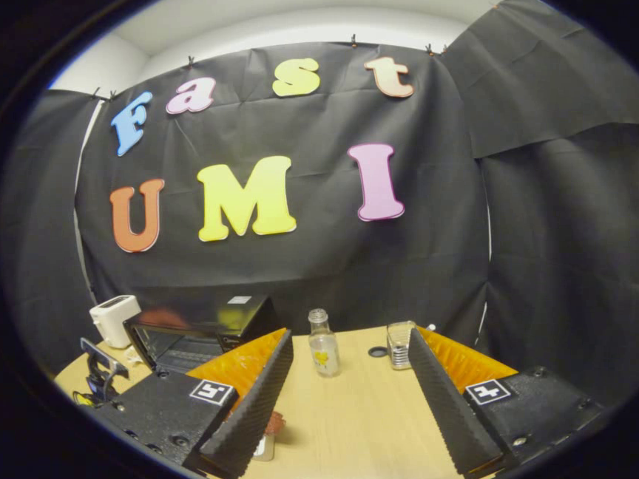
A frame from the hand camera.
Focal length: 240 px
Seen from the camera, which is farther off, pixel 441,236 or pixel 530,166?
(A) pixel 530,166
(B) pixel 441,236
B
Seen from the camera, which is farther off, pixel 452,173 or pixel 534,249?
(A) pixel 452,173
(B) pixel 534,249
A
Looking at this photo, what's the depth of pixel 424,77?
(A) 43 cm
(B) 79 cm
B
